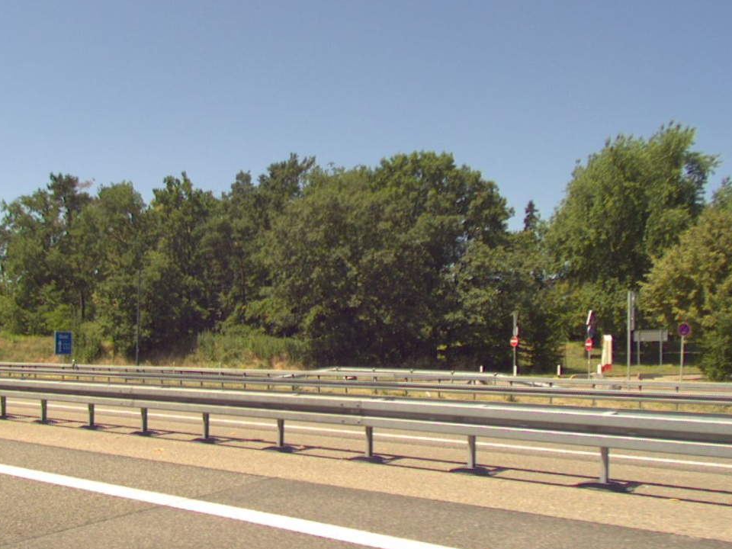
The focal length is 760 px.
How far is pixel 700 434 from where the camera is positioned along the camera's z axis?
7248 millimetres

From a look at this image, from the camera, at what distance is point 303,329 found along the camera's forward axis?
62.3 m

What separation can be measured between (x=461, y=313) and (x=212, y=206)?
3045cm

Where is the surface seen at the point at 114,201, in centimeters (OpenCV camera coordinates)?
(-2279, -661, 6723)

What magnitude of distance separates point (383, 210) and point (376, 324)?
7381mm

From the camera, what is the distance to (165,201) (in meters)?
69.4

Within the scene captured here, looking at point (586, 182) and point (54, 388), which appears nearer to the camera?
point (54, 388)

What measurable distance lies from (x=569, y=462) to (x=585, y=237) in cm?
6105

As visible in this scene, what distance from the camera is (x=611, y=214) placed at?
71.3m

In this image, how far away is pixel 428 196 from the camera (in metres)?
52.9

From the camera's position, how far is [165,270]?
58.4 metres

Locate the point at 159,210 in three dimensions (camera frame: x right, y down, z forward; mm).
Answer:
(-20840, -6391, 75300)

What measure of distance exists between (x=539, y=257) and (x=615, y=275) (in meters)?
17.6

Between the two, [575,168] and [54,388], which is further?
[575,168]

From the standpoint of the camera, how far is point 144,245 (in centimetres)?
6045

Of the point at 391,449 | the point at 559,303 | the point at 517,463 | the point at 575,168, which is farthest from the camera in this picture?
the point at 575,168

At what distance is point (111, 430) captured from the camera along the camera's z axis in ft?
37.3

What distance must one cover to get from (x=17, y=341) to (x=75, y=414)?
186 ft

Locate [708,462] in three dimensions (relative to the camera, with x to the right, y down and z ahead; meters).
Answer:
(4.12, 2.27, 10.10)

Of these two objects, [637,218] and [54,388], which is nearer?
[54,388]

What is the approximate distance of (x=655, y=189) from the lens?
65175 millimetres

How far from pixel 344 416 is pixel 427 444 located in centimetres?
237

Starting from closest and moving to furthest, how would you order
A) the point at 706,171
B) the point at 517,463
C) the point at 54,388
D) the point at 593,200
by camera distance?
the point at 517,463 < the point at 54,388 < the point at 706,171 < the point at 593,200
